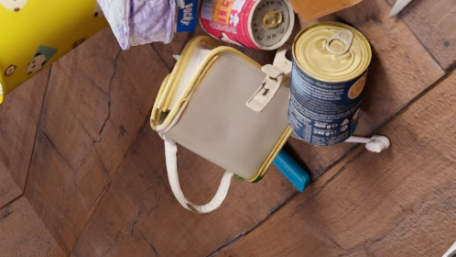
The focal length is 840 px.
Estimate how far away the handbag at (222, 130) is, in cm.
93.7
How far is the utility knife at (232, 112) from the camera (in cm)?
106.1
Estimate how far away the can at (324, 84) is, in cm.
83.8
